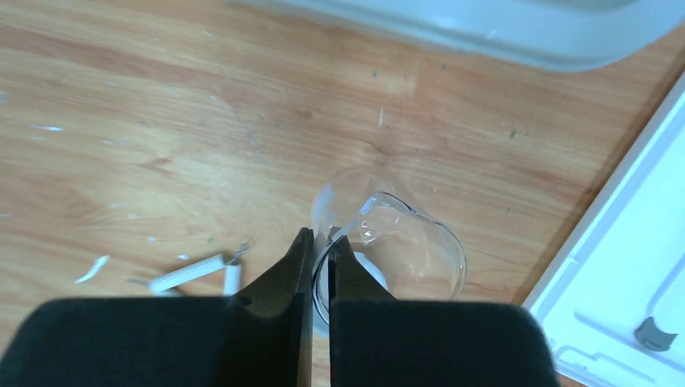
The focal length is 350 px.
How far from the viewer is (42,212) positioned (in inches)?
9.92

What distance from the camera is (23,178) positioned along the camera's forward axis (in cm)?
24.7

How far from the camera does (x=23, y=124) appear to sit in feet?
0.783

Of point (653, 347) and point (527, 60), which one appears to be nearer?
point (527, 60)

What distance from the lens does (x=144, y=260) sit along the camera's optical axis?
260 millimetres

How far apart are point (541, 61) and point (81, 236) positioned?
0.348m

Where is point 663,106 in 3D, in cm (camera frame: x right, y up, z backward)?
(21.6, 5.7, -22.9)

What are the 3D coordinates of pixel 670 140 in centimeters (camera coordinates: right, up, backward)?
(21.9, 3.4, -22.7)

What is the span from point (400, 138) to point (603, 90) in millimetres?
140

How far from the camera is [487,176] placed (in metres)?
0.244

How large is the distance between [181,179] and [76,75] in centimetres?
9.6

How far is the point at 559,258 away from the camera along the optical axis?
0.250 meters

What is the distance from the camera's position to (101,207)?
0.251m

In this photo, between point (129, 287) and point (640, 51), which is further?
point (129, 287)

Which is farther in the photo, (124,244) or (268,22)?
(124,244)

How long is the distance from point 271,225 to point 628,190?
0.248 metres

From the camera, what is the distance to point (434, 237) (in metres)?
0.255

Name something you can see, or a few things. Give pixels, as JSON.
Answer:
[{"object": "clear glass beaker", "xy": [421, 251]}]
